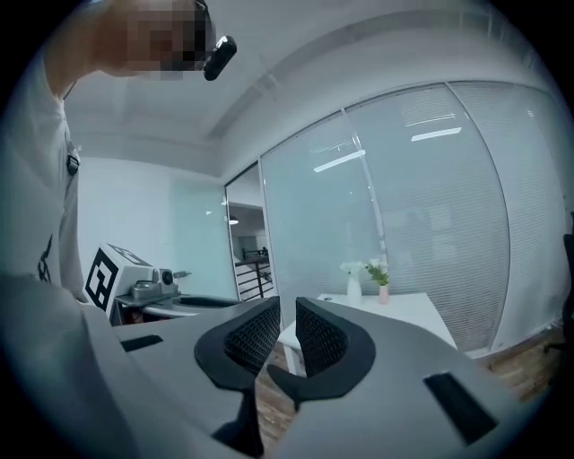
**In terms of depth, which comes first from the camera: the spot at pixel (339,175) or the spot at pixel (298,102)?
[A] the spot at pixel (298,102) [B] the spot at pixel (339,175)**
[B] the spot at pixel (339,175)

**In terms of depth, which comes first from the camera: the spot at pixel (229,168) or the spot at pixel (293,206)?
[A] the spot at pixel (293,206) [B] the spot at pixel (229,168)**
[A] the spot at pixel (293,206)

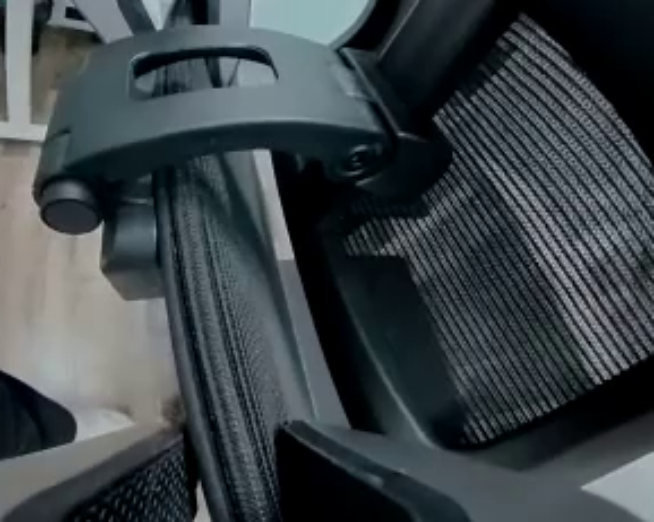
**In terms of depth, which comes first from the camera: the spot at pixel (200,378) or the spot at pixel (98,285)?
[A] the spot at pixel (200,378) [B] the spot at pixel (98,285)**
[A] the spot at pixel (200,378)

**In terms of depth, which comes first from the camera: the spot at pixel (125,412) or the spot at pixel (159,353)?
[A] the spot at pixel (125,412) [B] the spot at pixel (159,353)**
[A] the spot at pixel (125,412)

